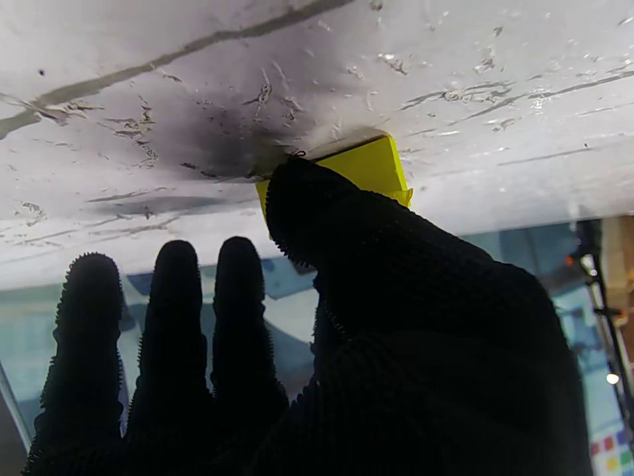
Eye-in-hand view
How far away from the viewer does point (577, 74) sit? [meters] -> 0.078m.
Let me check the distance from point (381, 225) to point (577, 74). [meters] -> 0.053m.
Tell me how far into the scene point (456, 408) sits, measured from the camera. [meters] -> 0.042m.
How far is point (70, 441) away from point (173, 208)? [meters] -> 0.065m.
Which is more close to camera, point (70, 441) or point (399, 383)? -> Point (399, 383).
Identify whichever of point (62, 200) and point (173, 208) lies farther from the camera. -> Point (173, 208).
Tell me the distance from the camera to point (381, 225). [meters] -> 0.063m.
